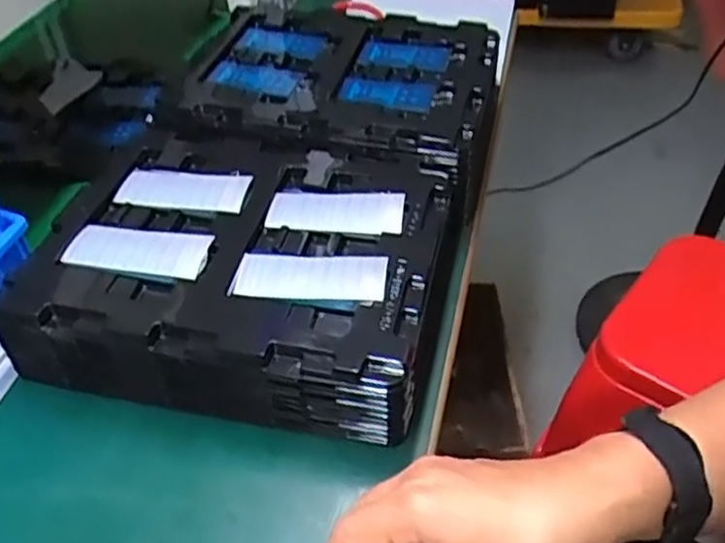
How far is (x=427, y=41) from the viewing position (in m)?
0.680

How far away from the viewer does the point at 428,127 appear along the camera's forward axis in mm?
563

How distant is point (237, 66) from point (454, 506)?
0.473m

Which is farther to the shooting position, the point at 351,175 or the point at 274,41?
the point at 274,41

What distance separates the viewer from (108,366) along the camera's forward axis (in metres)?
0.458

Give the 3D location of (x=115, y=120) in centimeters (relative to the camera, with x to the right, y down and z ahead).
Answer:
(-25.8, -15.7, 73.5)

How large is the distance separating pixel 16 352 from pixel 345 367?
0.752 feet

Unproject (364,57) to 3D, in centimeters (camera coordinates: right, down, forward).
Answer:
(0.2, -20.4, 66.4)

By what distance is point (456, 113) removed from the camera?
1.887ft

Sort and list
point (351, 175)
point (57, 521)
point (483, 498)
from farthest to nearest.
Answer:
point (351, 175)
point (57, 521)
point (483, 498)

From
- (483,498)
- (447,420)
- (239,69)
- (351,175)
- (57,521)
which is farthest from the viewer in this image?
(447,420)

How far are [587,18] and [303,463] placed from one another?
6.056 ft

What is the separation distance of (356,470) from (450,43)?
1.405ft

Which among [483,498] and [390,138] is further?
[390,138]

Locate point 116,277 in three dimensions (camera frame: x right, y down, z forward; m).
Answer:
(-0.165, 0.004, 0.473)

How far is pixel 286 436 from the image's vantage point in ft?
1.502

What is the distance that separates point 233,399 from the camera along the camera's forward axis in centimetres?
45.3

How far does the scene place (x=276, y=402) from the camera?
44.8cm

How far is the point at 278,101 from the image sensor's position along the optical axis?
61.0 cm

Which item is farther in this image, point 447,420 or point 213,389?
point 447,420

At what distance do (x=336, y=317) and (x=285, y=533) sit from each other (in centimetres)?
13.4

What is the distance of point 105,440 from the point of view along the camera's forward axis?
45.4 centimetres

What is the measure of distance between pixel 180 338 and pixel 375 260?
0.451ft
